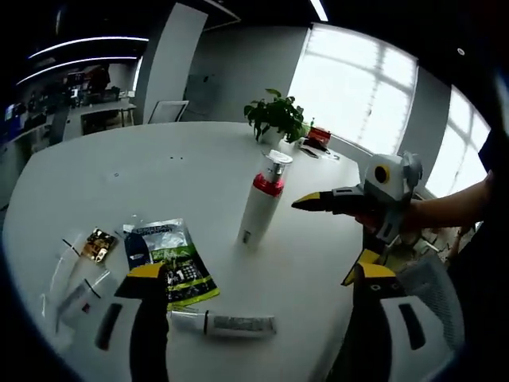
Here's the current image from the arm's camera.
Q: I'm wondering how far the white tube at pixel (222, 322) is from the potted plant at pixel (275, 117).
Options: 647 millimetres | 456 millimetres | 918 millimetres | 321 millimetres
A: 918 millimetres
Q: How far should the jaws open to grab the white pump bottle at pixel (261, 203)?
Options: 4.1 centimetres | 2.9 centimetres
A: 4.1 centimetres
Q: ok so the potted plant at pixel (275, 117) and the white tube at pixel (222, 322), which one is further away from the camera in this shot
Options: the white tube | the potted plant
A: the potted plant
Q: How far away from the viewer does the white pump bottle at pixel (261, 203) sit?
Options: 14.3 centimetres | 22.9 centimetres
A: 22.9 centimetres
